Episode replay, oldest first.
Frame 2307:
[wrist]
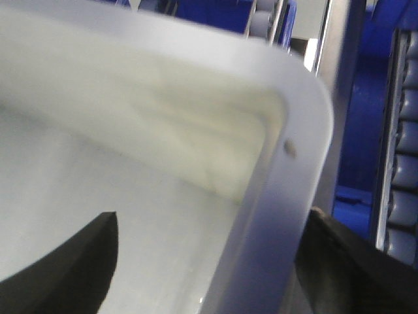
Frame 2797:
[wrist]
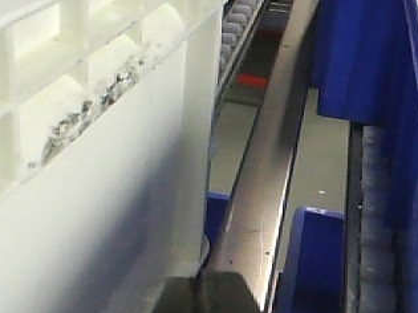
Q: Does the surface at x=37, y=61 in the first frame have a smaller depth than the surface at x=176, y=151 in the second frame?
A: yes
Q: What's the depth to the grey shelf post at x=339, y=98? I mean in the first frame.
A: about 32 centimeters
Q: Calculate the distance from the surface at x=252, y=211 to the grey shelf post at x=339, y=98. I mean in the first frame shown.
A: about 27 centimeters
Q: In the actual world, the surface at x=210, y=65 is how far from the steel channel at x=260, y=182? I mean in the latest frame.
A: about 16 centimeters
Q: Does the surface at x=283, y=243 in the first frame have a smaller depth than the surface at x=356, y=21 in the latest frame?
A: yes
